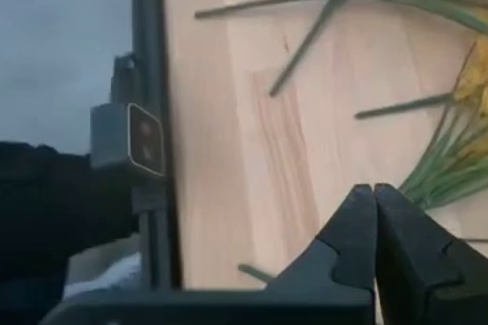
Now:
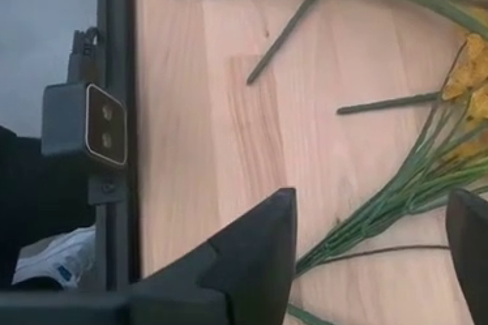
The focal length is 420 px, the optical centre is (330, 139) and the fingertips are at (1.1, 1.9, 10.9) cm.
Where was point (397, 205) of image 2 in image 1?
[416, 200]
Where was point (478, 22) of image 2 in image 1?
[485, 24]
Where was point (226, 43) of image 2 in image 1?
[249, 59]
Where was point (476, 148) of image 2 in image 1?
out of view
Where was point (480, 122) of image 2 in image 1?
out of view
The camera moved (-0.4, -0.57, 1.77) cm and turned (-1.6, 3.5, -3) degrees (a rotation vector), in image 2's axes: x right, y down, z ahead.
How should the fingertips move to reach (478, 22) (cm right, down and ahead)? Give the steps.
In image 1: (485, 24)
Lens distortion: small
Corrected for the turn = (485, 24) rotated by (1.6, -3.5, 3) degrees = (464, 21)
Shift in x = 464 - 478 = -14 px
Pixels from centre = 464 - 330 = 134 px
Depth = (focal length × move right - pixels from centre × move ahead) / shift = (420 × (-0.4) - 134 × 1.77) / (-14) = (-168 - 237.18) / (-14) = -405.18 / (-14) = 28.9 cm
Right of the camera = (x - centre x) × depth / focal length = (478 - 330) × 28.9 / 420 = 10.2 cm
Down from the camera = (y - centre y) × depth / focal length = (22 - 139) × 28.9 / 420 = -8.1 cm
From the fingertips = (right, down, depth) - fingertips = (10.2, -8.1, 28.9) - (1.1, 1.9, 10.9) = (9.1, -10.0, 18.0) cm
If I closed now, would that point be between the fingertips? no
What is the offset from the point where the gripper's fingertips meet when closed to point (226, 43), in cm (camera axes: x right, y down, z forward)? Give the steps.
In image 1: (249, 59)
Lens distortion: small
Corrected for the turn = (249, 59) rotated by (1.6, -3.5, 3) degrees = (226, 41)
Shift in y = 41 - 43 = -2 px, too small to triangulate
Estimated depth ≈ 30.0 cm
Right of the camera = (x - centre x) × depth / focal length = (226 - 330) × 30.0 / 420 = -7.4 cm
Down from the camera = (y - centre y) × depth / focal length = (43 - 139) × 30.0 / 420 = -6.9 cm
From the fingertips = (right, down, depth) - fingertips = (-7.4, -6.9, 30.0) - (1.1, 1.9, 10.9) = (-8.5, -8.8, 19.1) cm
If I closed now, would that point be between the fingertips? no
